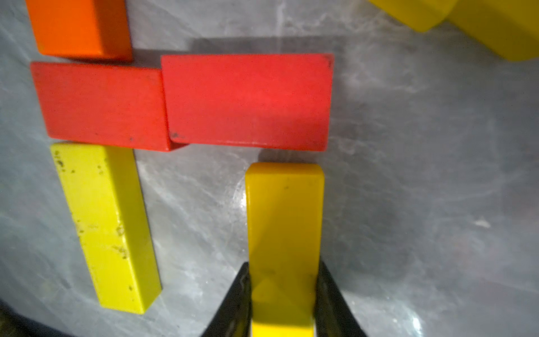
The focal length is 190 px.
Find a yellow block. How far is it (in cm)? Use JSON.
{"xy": [98, 174], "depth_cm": 8.5}
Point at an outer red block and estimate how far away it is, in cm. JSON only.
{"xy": [238, 100], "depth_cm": 6.6}
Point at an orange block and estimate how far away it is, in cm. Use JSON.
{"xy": [79, 28], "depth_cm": 6.9}
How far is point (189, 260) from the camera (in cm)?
10.8
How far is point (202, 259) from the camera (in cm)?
10.6
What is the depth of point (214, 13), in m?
0.073
